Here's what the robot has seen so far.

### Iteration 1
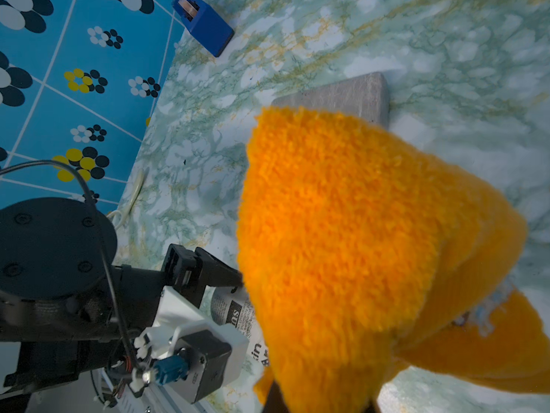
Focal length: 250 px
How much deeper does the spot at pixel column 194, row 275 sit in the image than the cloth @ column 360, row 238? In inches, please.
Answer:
About 8.0 inches
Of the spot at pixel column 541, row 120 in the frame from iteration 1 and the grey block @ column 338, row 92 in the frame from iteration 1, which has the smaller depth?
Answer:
The spot at pixel column 541, row 120 in the frame from iteration 1

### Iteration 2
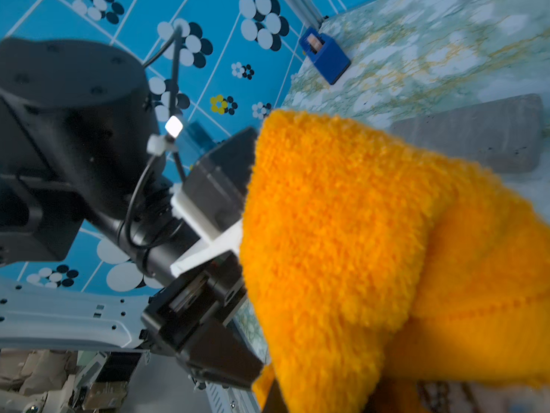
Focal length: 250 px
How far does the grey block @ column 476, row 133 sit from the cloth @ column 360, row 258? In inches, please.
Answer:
About 11.2 inches
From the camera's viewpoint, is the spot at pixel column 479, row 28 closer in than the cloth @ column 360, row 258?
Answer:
No
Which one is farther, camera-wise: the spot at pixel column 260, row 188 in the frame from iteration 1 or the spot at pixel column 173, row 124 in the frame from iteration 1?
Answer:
The spot at pixel column 173, row 124 in the frame from iteration 1
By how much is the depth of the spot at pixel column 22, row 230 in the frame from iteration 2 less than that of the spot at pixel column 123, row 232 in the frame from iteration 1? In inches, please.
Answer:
17.1 inches
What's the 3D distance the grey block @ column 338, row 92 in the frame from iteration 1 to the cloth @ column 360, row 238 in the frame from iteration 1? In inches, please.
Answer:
About 11.1 inches
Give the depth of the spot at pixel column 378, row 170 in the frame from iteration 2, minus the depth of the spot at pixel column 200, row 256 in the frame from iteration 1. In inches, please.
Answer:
-8.4 inches
